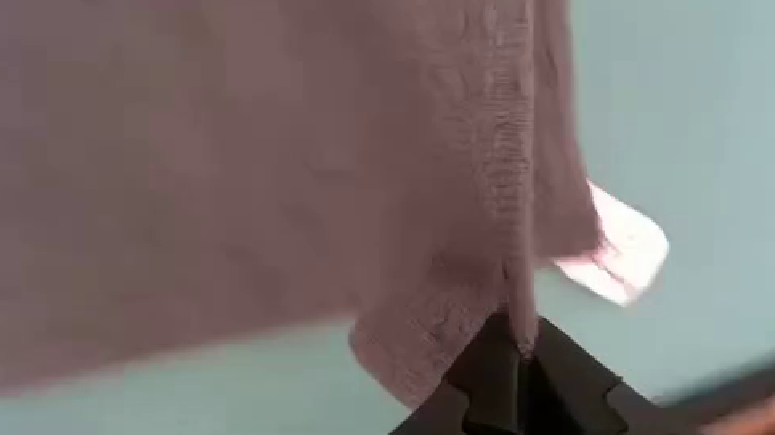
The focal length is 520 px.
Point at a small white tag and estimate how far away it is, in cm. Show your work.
Location: (615, 270)
Endpoints: (591, 288), (634, 211)
Apparent span = sqrt((634 - 591)^2 + (288 - 211)^2) = 88 px
Actual span ≈ 3.2 cm
Depth = focal length * actual span / apparent span = 520 * 3.2 / 88 = 18.9 cm
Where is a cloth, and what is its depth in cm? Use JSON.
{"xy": [259, 135], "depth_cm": 15.4}
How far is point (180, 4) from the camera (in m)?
0.142
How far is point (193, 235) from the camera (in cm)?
15.8
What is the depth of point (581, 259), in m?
0.183
